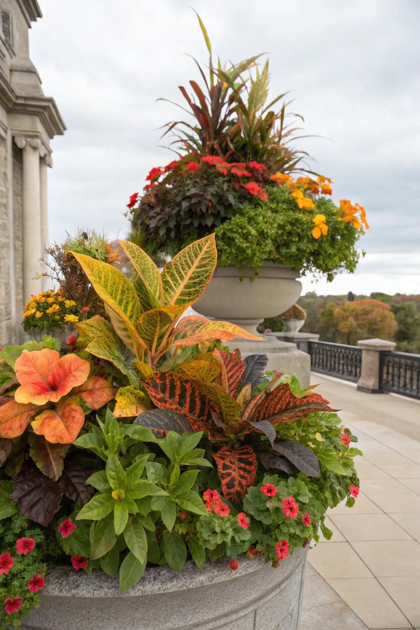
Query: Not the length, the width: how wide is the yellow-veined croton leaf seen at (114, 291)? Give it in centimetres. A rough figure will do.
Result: Somewhere near 10 cm.
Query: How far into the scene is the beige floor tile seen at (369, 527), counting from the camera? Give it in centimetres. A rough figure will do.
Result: That's 305 cm.
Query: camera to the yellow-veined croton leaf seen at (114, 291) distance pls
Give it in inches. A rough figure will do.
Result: Its depth is about 65 in.
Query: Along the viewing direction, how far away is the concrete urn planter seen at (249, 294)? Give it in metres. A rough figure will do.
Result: About 3.91 m.
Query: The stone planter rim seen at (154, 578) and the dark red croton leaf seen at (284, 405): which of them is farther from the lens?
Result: That's the dark red croton leaf.
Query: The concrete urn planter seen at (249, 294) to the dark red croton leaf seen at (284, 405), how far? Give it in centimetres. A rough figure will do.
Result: About 230 cm, straight-line.
